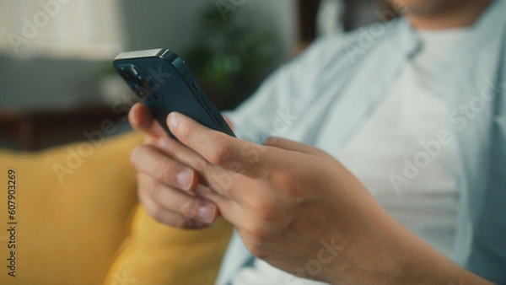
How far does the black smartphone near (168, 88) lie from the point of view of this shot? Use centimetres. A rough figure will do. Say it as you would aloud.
fifty-one centimetres

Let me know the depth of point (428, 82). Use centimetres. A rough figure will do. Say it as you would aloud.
seventy-four centimetres

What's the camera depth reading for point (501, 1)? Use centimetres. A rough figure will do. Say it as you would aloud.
seventy-three centimetres

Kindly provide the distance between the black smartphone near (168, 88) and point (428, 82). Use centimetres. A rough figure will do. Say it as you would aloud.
thirty-four centimetres

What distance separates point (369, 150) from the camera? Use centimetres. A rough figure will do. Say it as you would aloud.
seventy centimetres

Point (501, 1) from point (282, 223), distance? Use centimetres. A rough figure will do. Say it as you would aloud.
thirty-nine centimetres

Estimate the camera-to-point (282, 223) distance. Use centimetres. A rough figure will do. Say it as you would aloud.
forty-nine centimetres

